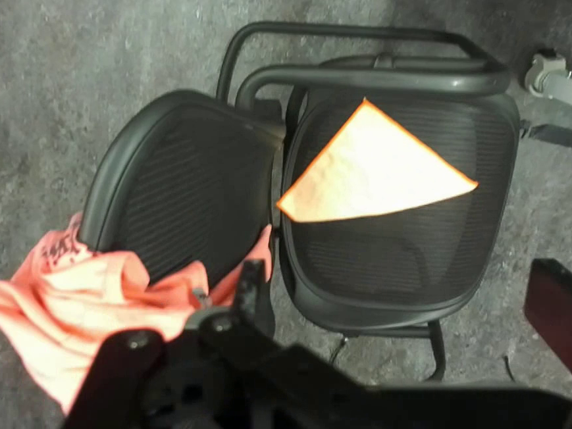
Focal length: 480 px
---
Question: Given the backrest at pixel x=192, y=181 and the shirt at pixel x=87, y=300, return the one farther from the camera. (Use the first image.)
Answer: the backrest

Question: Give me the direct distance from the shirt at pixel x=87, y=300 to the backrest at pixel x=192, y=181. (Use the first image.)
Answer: 15.5 centimetres

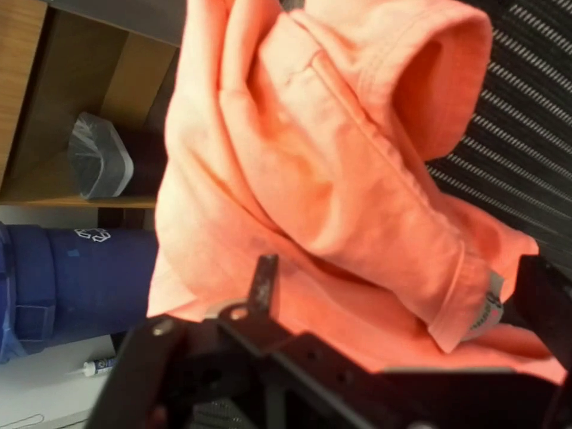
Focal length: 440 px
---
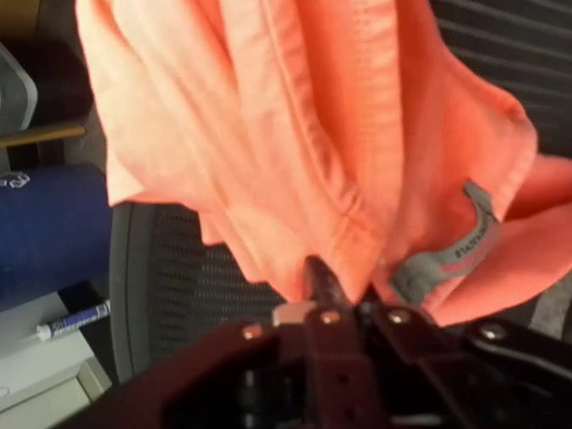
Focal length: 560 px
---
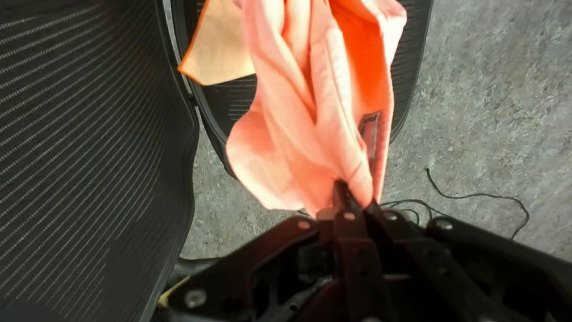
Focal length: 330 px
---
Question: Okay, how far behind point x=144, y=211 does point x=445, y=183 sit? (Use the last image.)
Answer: 105.5 centimetres

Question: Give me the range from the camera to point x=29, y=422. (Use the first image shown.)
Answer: 183.2 centimetres

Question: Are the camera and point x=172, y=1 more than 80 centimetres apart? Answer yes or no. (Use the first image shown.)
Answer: yes

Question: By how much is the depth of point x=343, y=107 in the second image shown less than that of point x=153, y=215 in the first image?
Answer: 31.8 centimetres

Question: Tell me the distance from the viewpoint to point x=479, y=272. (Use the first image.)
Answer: 101.1 centimetres

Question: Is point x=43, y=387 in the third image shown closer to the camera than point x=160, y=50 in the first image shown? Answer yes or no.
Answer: no

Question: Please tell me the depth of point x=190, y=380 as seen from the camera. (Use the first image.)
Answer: 11.4 centimetres

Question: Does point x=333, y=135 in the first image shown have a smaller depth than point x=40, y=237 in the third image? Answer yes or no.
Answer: yes

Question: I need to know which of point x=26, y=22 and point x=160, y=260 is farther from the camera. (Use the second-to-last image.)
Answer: point x=26, y=22

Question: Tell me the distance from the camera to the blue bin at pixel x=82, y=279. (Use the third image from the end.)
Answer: 170.4 centimetres

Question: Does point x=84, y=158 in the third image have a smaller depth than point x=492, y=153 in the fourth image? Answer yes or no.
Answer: no

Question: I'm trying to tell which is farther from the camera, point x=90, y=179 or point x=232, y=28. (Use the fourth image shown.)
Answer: point x=232, y=28

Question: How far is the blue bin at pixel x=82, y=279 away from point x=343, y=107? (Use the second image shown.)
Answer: 177.0 centimetres

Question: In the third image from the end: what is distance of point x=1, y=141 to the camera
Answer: 155.4 centimetres

